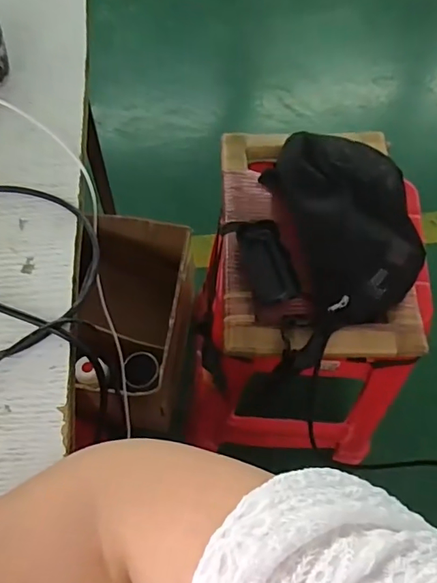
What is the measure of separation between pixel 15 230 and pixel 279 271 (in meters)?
0.318

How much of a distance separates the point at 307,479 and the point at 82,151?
32.4cm

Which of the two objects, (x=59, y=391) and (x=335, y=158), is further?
(x=335, y=158)

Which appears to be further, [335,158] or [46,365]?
[335,158]

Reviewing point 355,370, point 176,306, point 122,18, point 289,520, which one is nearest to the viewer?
point 289,520

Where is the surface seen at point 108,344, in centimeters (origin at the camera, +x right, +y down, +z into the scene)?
(-20.3, 9.9, 89.8)

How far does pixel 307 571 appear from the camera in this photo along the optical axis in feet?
0.568

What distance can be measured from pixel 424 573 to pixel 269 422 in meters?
0.689

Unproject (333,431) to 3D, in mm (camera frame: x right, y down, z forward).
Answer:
(201, 246, 839)

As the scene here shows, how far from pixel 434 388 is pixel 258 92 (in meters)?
1.234

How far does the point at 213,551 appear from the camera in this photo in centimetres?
18.9

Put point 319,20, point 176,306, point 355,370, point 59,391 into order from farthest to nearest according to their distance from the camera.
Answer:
point 319,20, point 176,306, point 355,370, point 59,391

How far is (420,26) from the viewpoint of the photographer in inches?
71.27

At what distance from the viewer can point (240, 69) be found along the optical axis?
5.872ft

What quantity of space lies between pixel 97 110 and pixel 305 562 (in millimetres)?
1421

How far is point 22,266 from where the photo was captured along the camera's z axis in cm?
36.0

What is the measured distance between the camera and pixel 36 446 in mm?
299

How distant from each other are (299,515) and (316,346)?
1.182 ft

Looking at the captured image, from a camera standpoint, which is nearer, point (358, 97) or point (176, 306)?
point (176, 306)

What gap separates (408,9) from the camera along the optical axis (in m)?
1.765

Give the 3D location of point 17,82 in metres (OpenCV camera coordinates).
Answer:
(-0.179, -0.184, 0.446)

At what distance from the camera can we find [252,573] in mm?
175

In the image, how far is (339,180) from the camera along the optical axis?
0.582m
